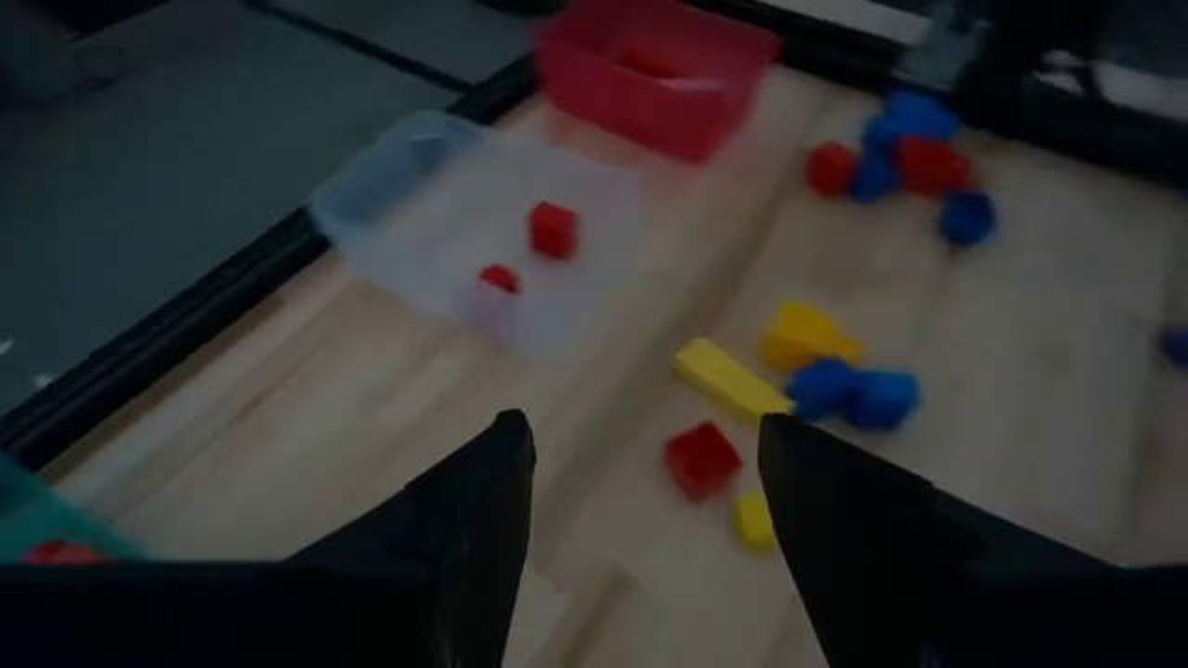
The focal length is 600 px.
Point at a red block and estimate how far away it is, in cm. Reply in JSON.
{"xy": [702, 461], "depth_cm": 32.3}
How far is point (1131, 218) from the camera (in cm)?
47.1
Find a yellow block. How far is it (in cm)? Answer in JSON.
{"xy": [752, 518], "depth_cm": 31.2}
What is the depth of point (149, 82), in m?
2.117
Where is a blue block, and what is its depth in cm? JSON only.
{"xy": [823, 386], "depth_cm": 34.0}
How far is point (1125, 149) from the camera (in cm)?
49.2
